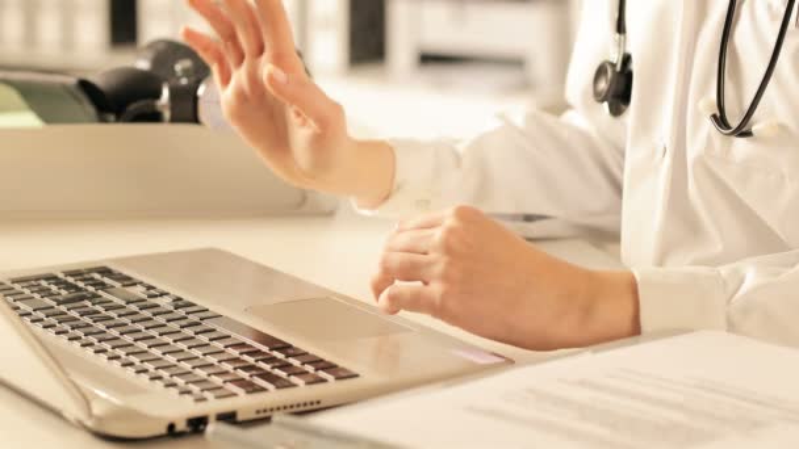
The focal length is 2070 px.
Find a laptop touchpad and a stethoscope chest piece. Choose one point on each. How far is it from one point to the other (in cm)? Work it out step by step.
Laptop touchpad: at (325, 319), depth ≈ 135.1 cm
Stethoscope chest piece: at (614, 85), depth ≈ 174.2 cm
Gap in the image plane ≈ 29.0 cm
Depth gap = 174.2 - 135.1 = 39.1 cm
Straight-line distance = √(gap in the image plane² + depth gap²) = √(29.0² + 39.1²) = 48.7 cm
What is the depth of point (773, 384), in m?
1.163
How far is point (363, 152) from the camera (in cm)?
170.5
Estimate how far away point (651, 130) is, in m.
1.697
